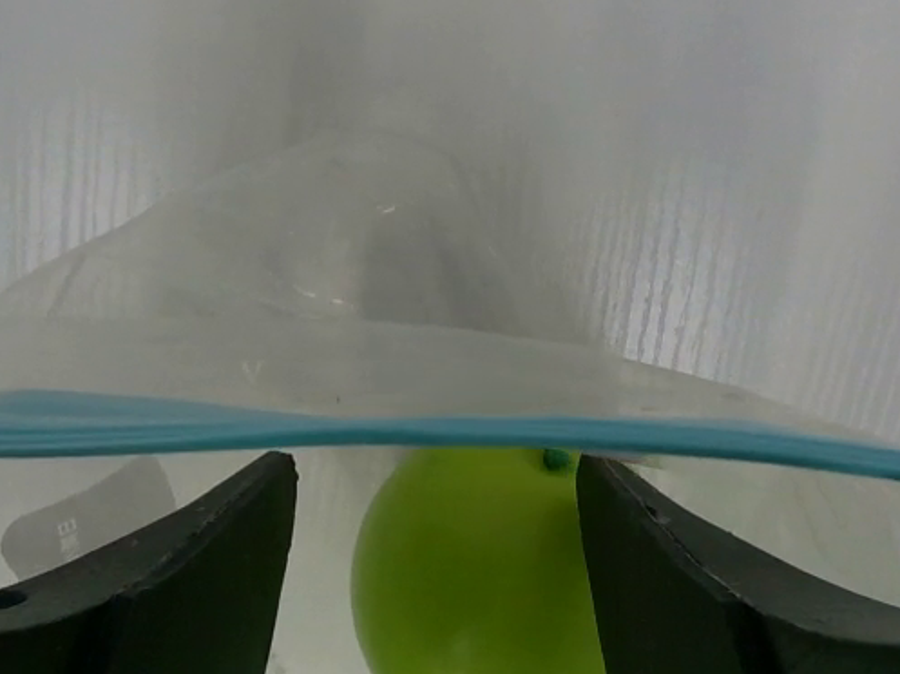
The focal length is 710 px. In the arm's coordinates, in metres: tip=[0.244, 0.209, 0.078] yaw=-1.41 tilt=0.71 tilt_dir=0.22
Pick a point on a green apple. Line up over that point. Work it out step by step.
Green apple: at (471, 584)
Going straight down, the gripper lands at: (434, 464)
Error right in the image ≈ 0.008 m
Error up in the image ≈ -0.020 m
Image right, in the arm's axes = (cos(yaw), sin(yaw)) = (cos(-1.41), sin(-1.41)) = (0.160, -0.987)
Image up, in the arm's axes = (-sin(yaw), cos(yaw)) = (0.987, 0.160)
Move = error right × image right + error up × image up = 0.008 × (0.160, -0.987) + (-0.020) × (0.987, 0.160) = (-0.018, -0.011) m
Target = tip + move = (0.244, 0.209) + (-0.018, -0.011) = (0.226, 0.198) m
Distance to move = √((-0.018)² + (-0.011)²) = 0.021 m
Lined up to begin with (within 0.02 m)? 0.021 ≥ 0.02, so no
